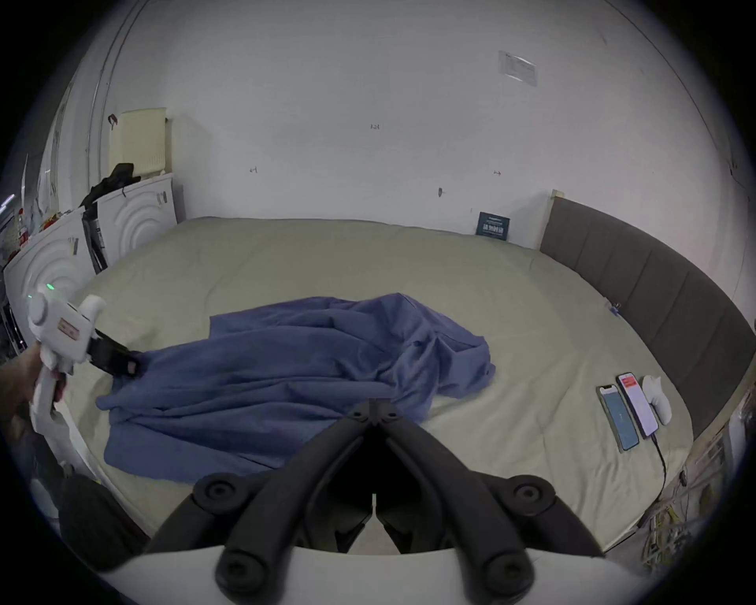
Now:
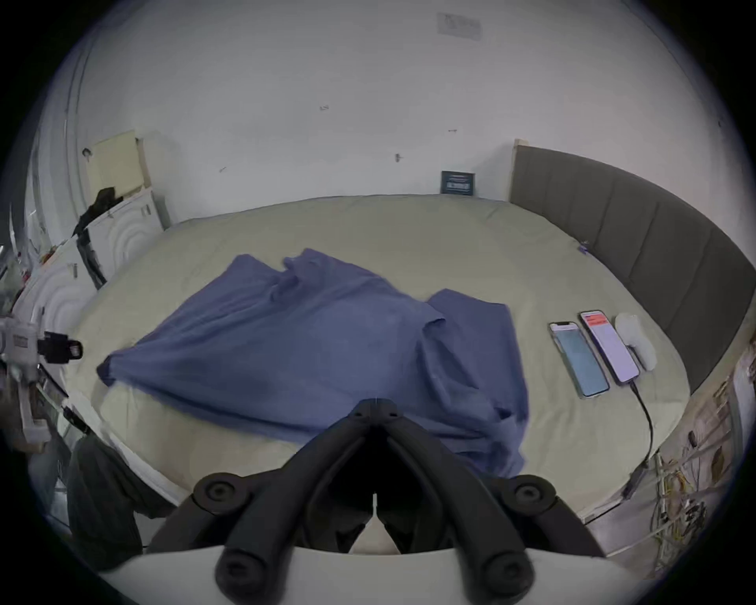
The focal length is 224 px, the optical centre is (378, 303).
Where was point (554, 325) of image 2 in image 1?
[602, 388]
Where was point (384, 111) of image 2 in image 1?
[433, 141]
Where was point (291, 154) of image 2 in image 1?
[331, 168]
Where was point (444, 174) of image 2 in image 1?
[482, 215]
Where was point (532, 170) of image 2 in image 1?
[569, 224]
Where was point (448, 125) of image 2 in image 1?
[492, 166]
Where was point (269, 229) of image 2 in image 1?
[306, 247]
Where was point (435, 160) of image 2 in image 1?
[475, 200]
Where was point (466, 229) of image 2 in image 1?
[515, 280]
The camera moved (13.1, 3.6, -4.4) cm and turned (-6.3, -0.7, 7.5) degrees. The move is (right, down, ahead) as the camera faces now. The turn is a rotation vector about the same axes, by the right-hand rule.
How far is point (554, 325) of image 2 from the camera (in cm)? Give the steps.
Same point in image 1: (602, 388)
Lens distortion: too large to triangulate
Depth by eye ≈ 30.5 cm
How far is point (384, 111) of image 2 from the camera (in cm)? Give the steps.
Same point in image 1: (433, 141)
Lens distortion: too large to triangulate
Depth by eye ≈ 78.6 cm
